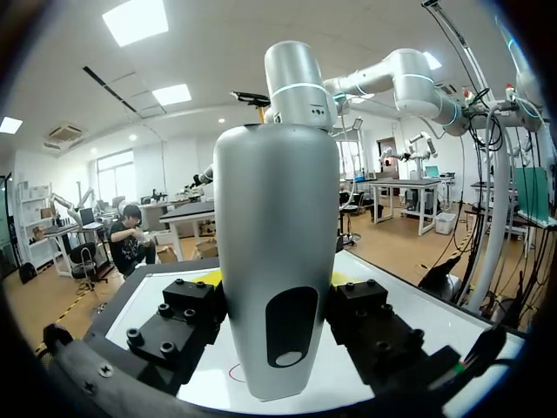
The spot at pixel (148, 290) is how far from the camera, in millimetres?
Approximately 334 millimetres
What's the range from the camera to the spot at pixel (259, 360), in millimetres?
Approximately 75 millimetres
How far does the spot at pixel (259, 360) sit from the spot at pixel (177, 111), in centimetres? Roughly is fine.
Approximately 405 centimetres
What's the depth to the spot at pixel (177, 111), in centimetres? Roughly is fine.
Approximately 299 centimetres
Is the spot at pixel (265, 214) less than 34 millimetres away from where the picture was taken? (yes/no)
No
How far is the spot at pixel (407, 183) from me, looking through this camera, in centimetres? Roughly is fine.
Approximately 226 centimetres
